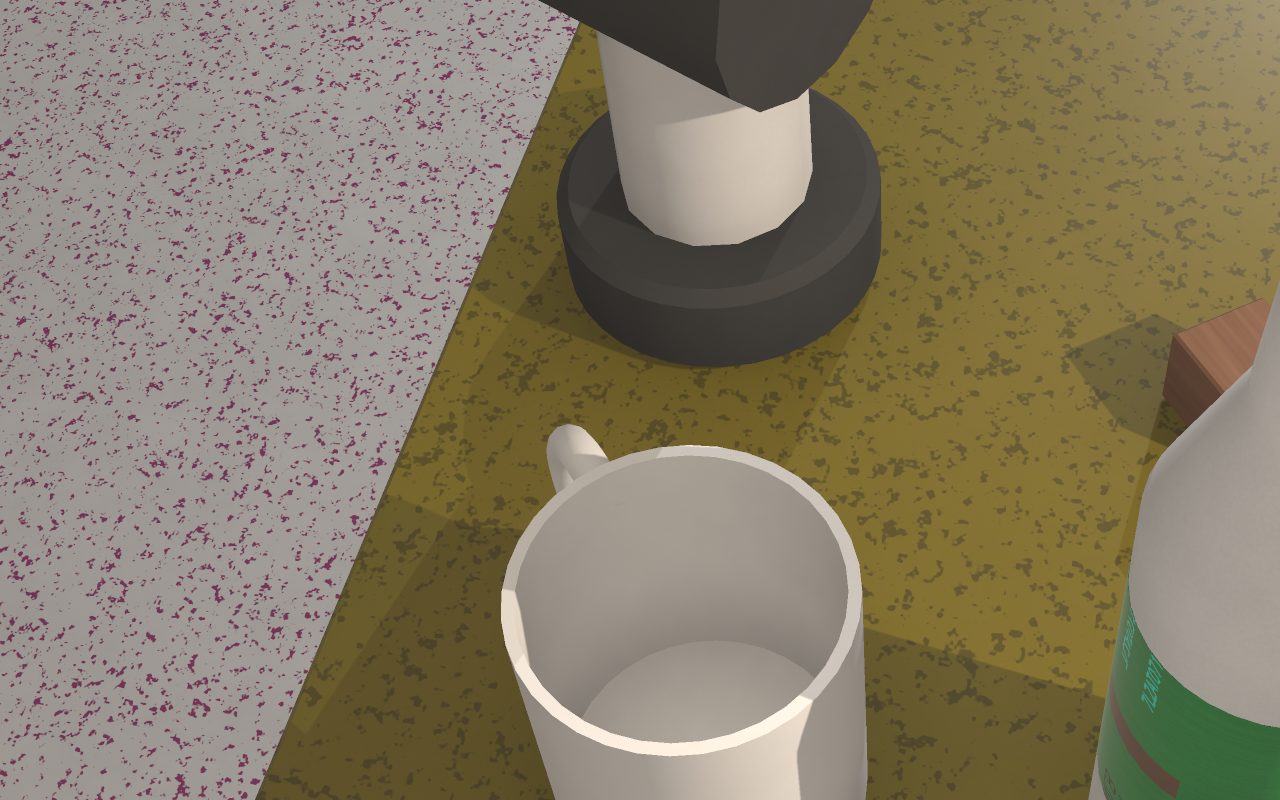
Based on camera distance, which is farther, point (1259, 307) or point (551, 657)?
point (1259, 307)

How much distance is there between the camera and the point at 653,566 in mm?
478

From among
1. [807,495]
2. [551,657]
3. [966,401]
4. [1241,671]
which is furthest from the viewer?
[966,401]

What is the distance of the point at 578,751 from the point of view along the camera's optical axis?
41.1 centimetres

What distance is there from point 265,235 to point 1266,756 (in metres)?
1.481

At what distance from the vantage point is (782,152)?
0.537m

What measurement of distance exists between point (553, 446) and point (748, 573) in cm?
5.9

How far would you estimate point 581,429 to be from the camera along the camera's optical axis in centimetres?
47.0

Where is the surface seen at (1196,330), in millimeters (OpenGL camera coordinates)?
(154, 19, -525)

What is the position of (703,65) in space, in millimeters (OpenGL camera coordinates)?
(16, 83, -470)

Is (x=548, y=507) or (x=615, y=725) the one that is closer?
(x=548, y=507)

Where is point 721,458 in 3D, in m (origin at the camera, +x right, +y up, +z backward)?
(0.019, -0.014, -0.441)

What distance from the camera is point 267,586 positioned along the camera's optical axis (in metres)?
1.517

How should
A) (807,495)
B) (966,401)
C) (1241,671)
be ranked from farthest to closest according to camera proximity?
(966,401), (807,495), (1241,671)

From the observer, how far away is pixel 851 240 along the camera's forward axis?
1.817ft

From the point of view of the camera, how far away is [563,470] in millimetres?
485

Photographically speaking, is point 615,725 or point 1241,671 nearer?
point 1241,671

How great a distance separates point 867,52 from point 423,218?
1.134m

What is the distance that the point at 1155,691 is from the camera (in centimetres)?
37.6

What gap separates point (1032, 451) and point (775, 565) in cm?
10.9

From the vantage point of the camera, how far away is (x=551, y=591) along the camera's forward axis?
453mm
